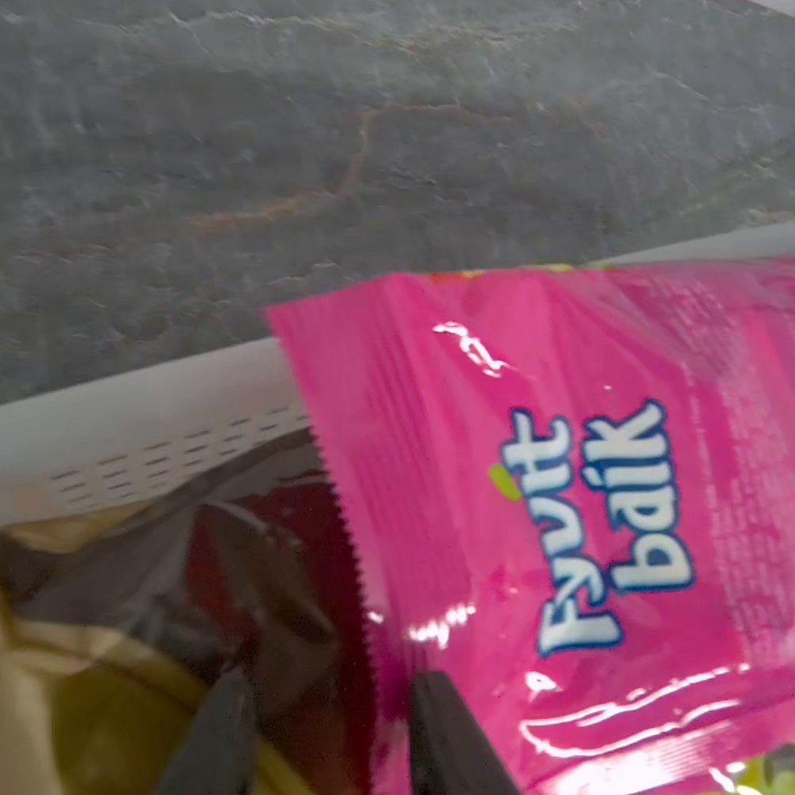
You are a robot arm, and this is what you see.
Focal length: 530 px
In the left-right direction, how far is the pink bag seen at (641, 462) from the fingers?
Right by 7.3 cm.

In the tool frame, what's the up-or-down component of the offset to the pink bag from the tool axis?
Up by 2.1 cm.

Need depth of the pink bag from the camera.
12.2 cm.

